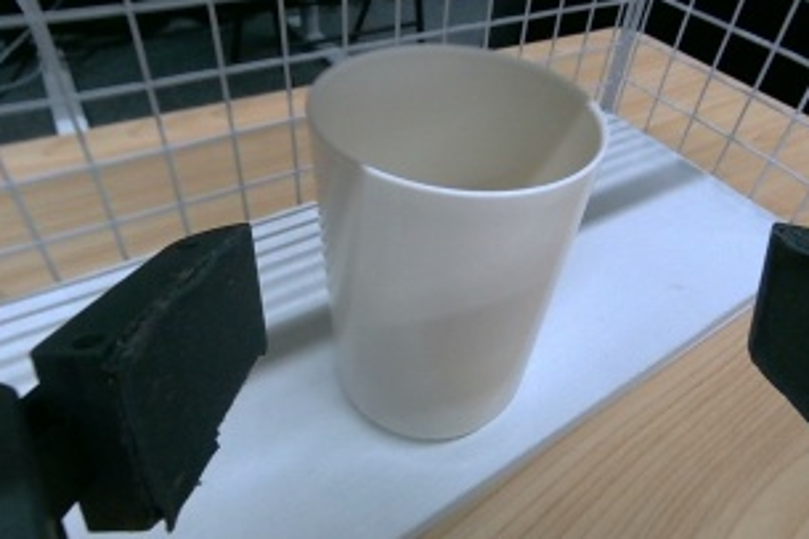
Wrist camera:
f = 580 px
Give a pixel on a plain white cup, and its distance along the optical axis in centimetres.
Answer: (457, 237), 12 cm
